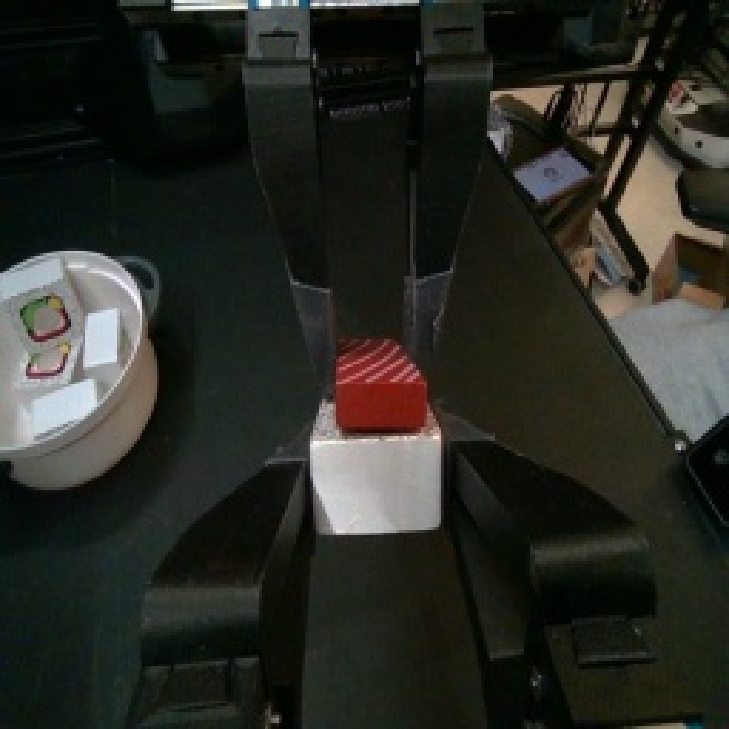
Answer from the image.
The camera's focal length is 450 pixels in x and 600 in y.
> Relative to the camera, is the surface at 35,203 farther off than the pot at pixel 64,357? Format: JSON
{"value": true}
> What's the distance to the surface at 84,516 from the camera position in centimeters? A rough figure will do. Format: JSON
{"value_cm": 28}
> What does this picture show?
Black gripper fingers surround a red striped block resting on a white block above a black table, with a light-coloured pot of white blocks to the left.
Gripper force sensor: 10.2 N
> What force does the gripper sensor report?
10.2 N
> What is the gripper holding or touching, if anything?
A white block and a red block
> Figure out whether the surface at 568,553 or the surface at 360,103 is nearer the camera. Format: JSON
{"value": "surface at 568,553"}
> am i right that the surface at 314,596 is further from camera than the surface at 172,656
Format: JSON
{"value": true}
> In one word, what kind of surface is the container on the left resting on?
Table
